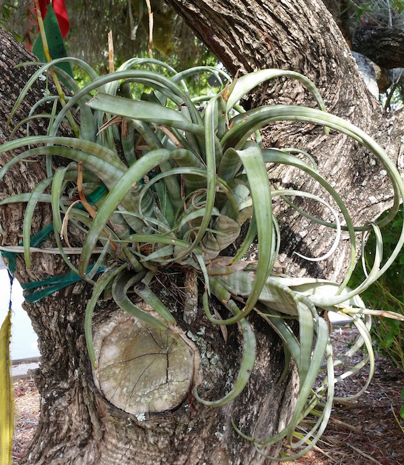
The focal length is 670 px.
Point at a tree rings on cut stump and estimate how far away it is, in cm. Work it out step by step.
Pixel: (144, 366)
Edges: (99, 342), (188, 391)
Size in pixels = √((188 − 99)² + (391 − 342)²) = 102 px
Actual size ≈ 16.1 cm
Distance = focal length × actual size ÷ size in pixels = 670 × 16.1 ÷ 102 = 105.8 cm
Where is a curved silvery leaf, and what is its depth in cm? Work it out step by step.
Pixel: (266, 76)
Edges: (233, 86), (312, 83)
Size in pixels = √((312 − 233)² + (86 − 83)²) = 79 px
Actual size ≈ 11.2 cm
Distance = focal length × actual size ÷ size in pixels = 670 × 11.2 ÷ 79 = 95.0 cm
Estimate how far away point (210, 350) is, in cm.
106.9
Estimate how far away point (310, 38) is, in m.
1.261
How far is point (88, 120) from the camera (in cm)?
99.5
